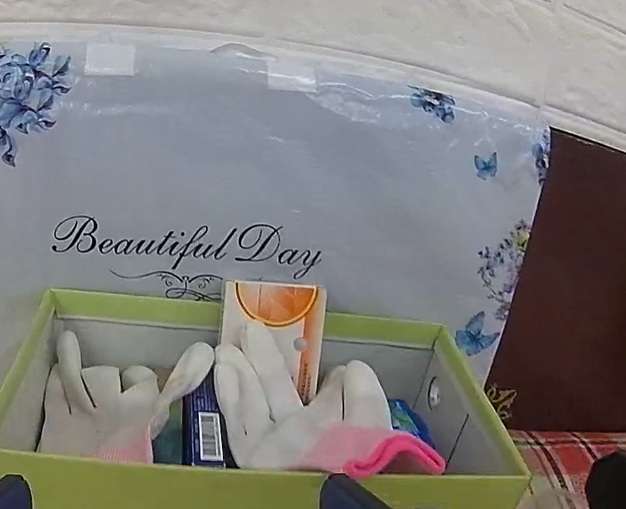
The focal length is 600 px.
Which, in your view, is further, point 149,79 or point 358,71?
point 358,71

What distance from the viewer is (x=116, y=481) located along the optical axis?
9.41 inches

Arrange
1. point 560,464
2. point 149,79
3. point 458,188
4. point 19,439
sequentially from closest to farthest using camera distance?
1. point 19,439
2. point 149,79
3. point 458,188
4. point 560,464

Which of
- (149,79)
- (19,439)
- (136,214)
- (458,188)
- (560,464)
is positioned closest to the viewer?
(19,439)

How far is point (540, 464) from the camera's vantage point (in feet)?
1.402

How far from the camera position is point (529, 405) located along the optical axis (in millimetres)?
474

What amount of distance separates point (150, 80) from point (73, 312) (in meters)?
0.162

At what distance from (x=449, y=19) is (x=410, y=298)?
0.632 ft

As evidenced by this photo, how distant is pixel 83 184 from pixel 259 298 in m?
0.130

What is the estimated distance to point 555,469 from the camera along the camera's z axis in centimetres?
42.2

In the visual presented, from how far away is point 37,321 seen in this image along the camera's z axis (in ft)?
1.078

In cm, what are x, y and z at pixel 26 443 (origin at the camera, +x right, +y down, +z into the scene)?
(-15.8, 10.5, 29.2)

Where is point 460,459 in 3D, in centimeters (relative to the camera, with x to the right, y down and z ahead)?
(9.7, 12.3, 35.0)

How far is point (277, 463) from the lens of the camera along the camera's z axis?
29.0 centimetres

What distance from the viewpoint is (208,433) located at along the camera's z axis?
12.32 inches

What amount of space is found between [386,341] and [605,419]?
26.0cm

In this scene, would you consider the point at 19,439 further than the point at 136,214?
No

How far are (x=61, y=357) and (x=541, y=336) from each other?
36.0cm

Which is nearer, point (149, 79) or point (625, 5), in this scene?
point (149, 79)

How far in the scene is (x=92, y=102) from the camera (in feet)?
1.067

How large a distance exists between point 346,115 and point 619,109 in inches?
9.14

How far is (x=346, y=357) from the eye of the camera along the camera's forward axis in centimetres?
41.2

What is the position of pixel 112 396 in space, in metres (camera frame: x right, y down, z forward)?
(-0.122, 0.086, 0.340)
